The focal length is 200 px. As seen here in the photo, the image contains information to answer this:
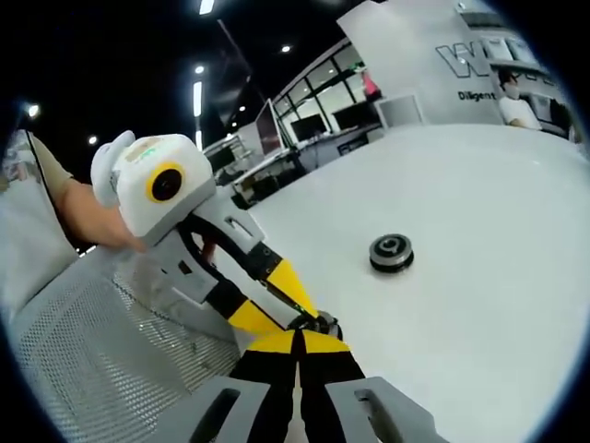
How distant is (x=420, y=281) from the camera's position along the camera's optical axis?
137mm

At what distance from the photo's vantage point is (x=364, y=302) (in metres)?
0.15

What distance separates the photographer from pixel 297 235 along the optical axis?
31.0 centimetres

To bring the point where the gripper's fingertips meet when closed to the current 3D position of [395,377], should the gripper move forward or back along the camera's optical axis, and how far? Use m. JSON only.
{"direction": "back", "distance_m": 0.040}

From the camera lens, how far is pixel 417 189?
26.7cm

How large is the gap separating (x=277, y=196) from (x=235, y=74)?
534 mm

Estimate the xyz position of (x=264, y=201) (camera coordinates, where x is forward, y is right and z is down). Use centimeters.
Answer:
(63.4, -11.0, -11.0)

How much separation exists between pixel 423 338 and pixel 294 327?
95 mm

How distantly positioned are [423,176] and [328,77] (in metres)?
3.96

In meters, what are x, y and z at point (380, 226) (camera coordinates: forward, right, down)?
(0.231, 0.105, -0.010)

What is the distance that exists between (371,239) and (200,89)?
339.2 cm

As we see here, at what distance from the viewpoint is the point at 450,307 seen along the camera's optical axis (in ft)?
0.34

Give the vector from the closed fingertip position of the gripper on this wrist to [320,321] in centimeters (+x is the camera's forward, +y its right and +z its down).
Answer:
(0.4, 1.2, 0.0)

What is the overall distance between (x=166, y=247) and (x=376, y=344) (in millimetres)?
169

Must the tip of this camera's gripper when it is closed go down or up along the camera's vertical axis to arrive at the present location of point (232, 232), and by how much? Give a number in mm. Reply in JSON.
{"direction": "up", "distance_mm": 64}

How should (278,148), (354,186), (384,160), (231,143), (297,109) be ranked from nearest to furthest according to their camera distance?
(354,186) < (384,160) < (278,148) < (297,109) < (231,143)

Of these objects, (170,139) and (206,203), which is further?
(206,203)

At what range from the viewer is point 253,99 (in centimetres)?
369.6

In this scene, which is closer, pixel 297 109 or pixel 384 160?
pixel 384 160

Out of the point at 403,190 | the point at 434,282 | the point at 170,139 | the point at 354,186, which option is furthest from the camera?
the point at 354,186

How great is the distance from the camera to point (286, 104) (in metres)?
4.08

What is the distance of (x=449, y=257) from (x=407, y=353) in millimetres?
98

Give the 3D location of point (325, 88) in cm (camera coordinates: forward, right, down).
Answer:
(310.2, 57.7, -296.6)

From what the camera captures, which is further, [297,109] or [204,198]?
[297,109]

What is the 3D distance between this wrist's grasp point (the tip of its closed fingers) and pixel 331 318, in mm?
21

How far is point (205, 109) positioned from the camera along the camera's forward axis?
9.965 ft

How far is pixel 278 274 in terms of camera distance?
134 millimetres
